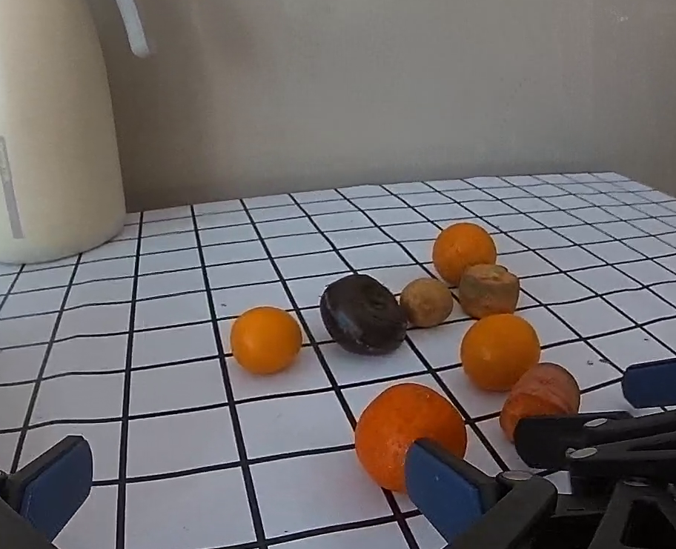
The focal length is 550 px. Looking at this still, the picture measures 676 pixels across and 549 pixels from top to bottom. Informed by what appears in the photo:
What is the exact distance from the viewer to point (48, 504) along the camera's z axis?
0.10 meters

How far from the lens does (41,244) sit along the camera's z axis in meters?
0.38

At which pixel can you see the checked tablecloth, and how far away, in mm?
[175, 361], 266 mm

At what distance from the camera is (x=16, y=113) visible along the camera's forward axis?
34.1 centimetres

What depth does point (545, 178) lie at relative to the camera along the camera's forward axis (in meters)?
0.60

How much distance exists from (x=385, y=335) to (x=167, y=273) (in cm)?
17.4

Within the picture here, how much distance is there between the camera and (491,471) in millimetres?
195

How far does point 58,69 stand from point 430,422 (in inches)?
13.94

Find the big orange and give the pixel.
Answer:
[410, 440]

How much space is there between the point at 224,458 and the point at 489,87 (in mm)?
529

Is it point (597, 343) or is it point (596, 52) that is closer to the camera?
point (597, 343)

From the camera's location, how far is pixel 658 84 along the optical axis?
66.0 centimetres

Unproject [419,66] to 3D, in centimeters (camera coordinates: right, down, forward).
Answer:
(9.2, -22.1, 56.3)

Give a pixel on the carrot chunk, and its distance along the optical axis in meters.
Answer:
(542, 404), 0.195 meters

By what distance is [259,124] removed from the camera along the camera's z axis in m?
0.54

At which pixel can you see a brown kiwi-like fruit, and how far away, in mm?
[428, 301], 286 mm

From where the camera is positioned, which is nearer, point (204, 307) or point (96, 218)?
point (204, 307)

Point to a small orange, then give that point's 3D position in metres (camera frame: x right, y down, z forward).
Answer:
(265, 339), at (-0.032, 0.029, 0.247)

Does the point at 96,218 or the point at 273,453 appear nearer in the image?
the point at 273,453

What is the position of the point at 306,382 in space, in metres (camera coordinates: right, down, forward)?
(-0.014, 0.049, 0.251)

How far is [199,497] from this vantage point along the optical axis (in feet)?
0.60

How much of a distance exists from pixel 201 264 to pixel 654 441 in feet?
1.05

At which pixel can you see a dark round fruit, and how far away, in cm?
(362, 313), 26.2 cm
